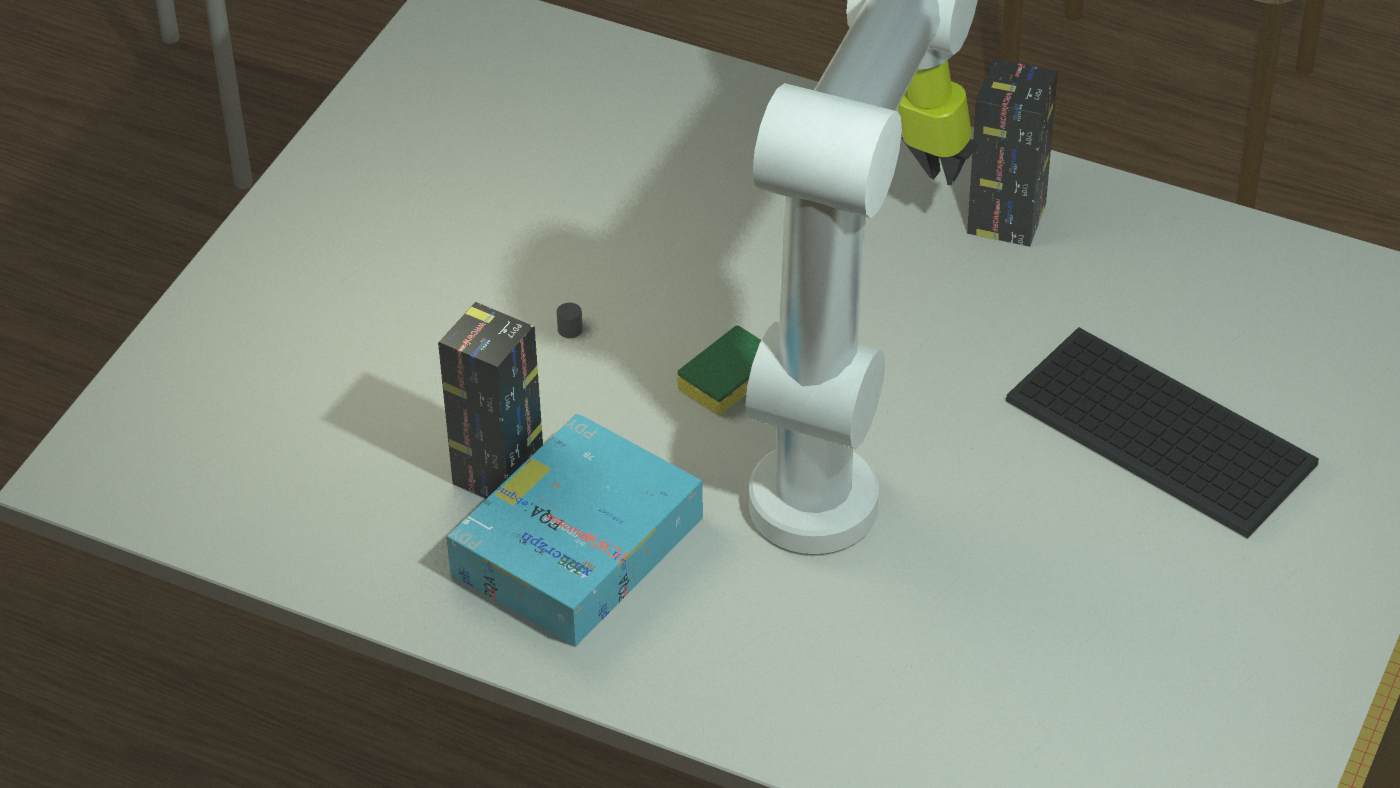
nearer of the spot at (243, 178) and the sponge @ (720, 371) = the sponge @ (720, 371)
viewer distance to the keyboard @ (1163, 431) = 11 ft
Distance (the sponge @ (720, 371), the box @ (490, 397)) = 1 ft
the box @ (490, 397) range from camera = 10 ft
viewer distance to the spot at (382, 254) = 12 ft
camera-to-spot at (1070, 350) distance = 11 ft
